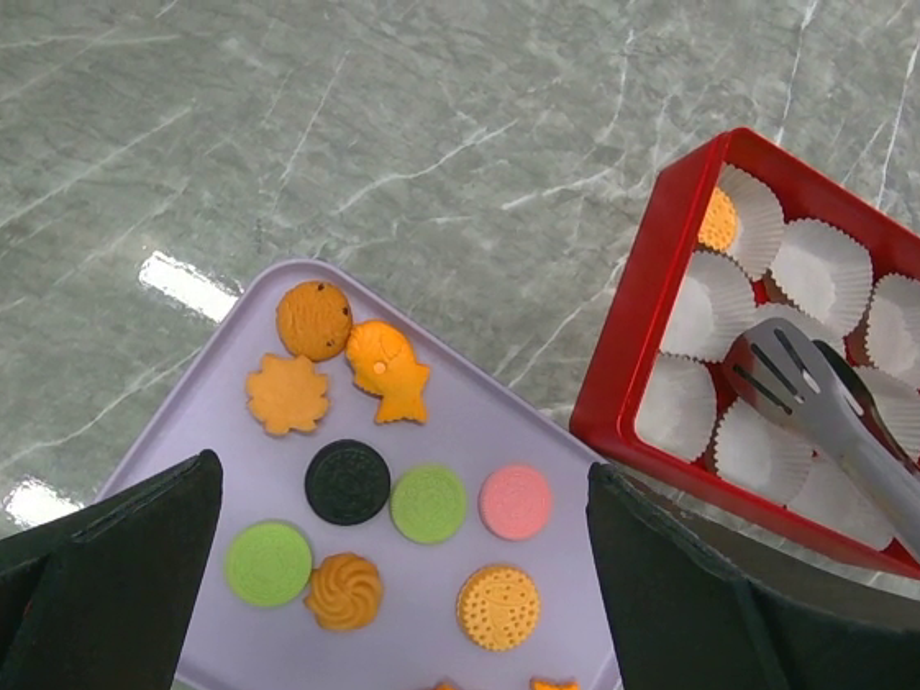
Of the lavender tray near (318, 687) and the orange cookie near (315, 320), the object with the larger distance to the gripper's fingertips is the lavender tray.
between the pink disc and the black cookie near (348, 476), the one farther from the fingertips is the pink disc.
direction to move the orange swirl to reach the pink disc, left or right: right
